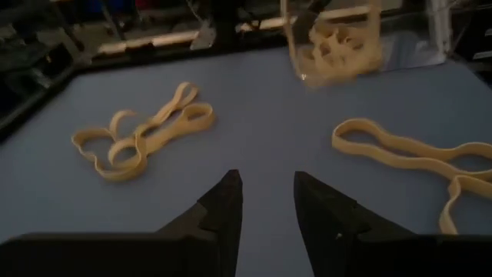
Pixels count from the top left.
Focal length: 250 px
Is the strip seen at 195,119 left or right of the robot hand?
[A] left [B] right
[A]
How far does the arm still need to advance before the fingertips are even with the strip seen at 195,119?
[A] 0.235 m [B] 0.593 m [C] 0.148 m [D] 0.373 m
[A]
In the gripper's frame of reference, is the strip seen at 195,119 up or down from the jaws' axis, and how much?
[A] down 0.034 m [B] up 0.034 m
[A]
